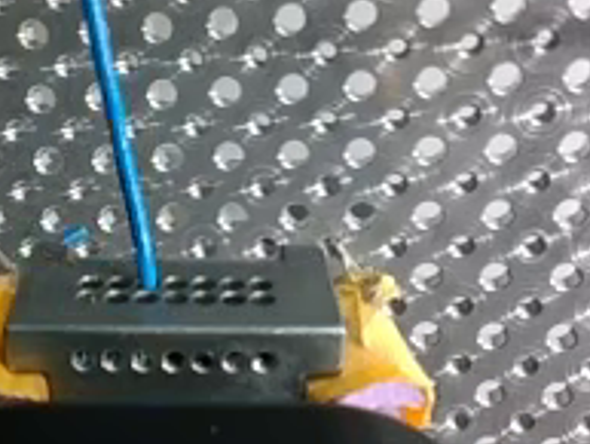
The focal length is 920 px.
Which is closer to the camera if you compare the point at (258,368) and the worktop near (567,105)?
the point at (258,368)
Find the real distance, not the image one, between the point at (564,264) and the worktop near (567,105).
approximately 4.8 cm
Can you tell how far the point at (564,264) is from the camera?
approximately 29.1 cm
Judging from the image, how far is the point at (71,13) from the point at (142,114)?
approximately 3.7 cm
